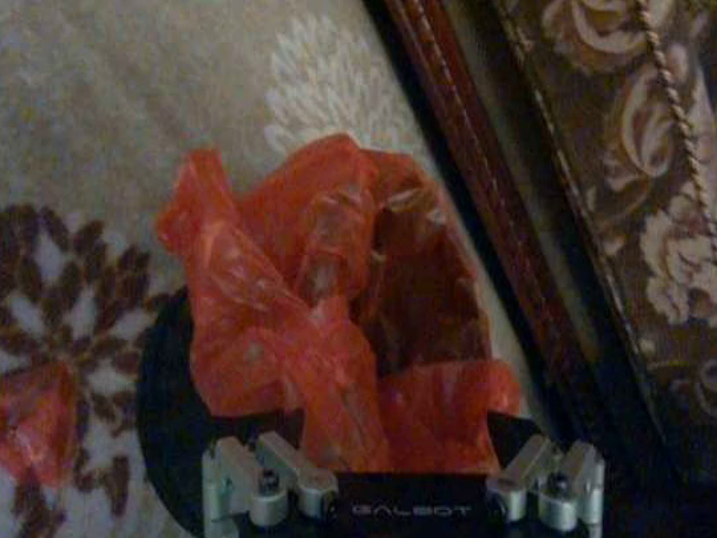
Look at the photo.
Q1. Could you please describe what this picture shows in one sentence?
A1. A crumpled, translucent orange-red plastic bag is in front of a gripper, above a patterned carpet and beside furniture with floral fabric, with another piece of similar red plastic at the left edge.

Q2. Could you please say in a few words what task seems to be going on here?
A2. Handling or picking up a plastic bag

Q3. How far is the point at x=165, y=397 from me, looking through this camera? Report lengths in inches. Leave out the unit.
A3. 16.5

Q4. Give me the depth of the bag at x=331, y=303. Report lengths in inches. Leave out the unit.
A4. 10.7

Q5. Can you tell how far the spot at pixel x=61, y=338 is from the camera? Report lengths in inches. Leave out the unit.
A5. 15.3

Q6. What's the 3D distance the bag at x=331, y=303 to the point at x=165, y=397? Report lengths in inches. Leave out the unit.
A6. 9.3

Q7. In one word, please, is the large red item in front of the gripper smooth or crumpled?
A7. Crumpled

